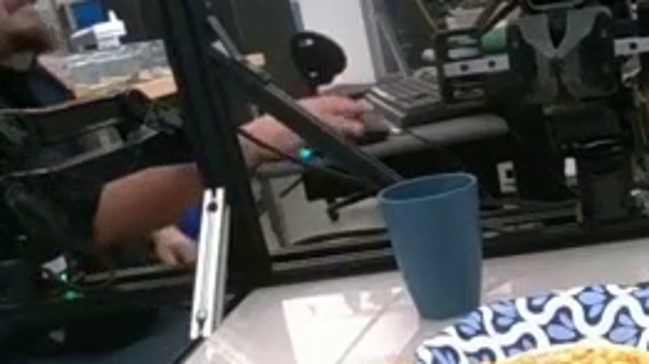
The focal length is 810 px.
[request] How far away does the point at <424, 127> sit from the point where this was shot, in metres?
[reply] Approx. 1.174 metres
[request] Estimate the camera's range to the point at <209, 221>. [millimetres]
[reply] Approx. 781 millimetres
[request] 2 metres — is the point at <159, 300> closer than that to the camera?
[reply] Yes
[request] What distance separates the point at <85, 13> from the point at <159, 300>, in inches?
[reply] Approx. 121.9 inches
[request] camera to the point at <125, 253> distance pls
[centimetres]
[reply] Approx. 96.2 centimetres
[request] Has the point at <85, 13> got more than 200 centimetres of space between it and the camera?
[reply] Yes
